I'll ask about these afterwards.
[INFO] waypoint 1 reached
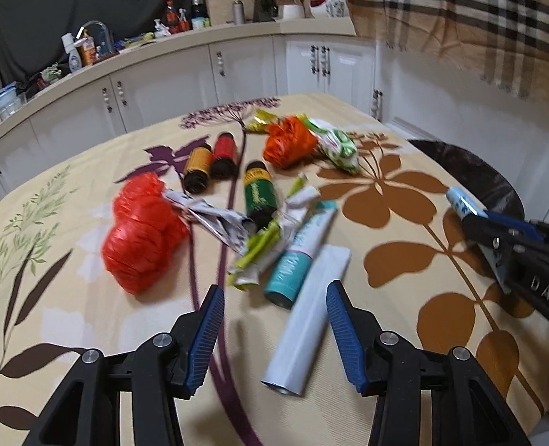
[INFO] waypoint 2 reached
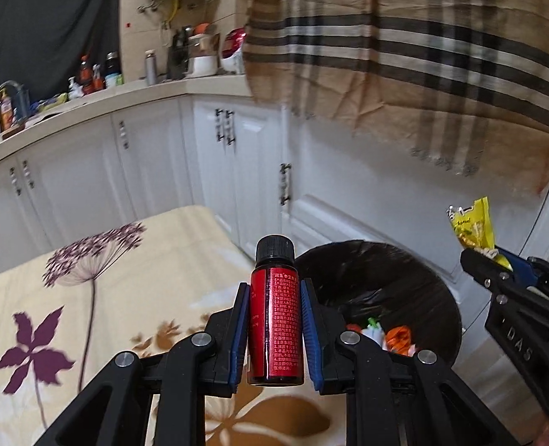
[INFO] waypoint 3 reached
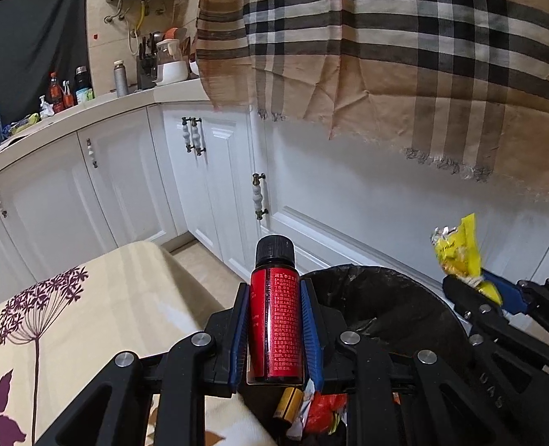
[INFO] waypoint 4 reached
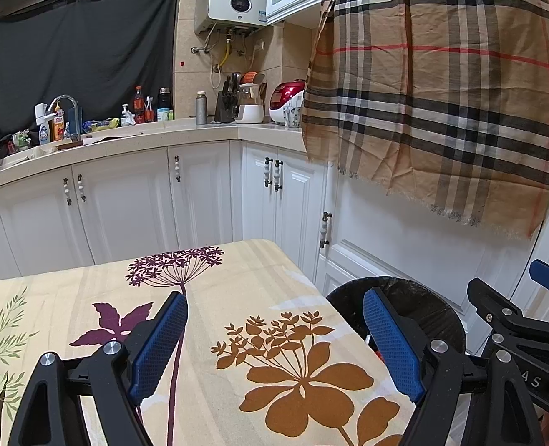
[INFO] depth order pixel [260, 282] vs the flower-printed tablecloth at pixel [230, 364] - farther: pixel [260, 282]
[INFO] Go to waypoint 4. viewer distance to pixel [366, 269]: 669 millimetres
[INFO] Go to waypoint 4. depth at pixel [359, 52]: 464 millimetres
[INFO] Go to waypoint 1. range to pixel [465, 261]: 138 millimetres
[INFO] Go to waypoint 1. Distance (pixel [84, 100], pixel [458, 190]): 1202 millimetres
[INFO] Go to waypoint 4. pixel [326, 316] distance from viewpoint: 296 millimetres
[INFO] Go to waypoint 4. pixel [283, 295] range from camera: 333 millimetres
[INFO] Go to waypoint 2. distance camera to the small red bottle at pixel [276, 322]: 97 millimetres
